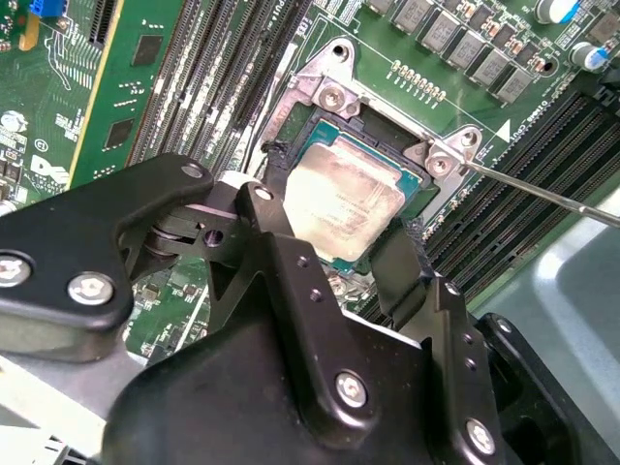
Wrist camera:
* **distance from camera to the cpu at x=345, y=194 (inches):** 5.7
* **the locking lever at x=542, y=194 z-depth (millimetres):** 106
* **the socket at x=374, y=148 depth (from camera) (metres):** 0.140
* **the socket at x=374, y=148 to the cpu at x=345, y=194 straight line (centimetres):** 2.0
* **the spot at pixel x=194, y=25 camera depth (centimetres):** 12.0
